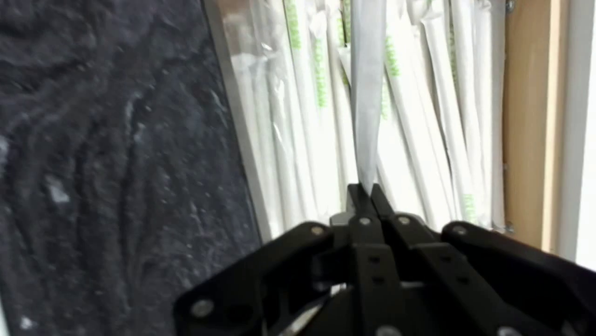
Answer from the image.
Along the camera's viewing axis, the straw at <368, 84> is 14.7 centimetres out.
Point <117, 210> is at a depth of 19.4 centimetres.
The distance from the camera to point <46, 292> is 20.4 centimetres.
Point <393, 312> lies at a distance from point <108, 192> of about 17.3 centimetres.
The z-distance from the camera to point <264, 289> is 9.5 centimetres.
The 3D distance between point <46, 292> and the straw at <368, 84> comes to 21.9 centimetres.
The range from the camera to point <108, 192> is 19.1 centimetres.
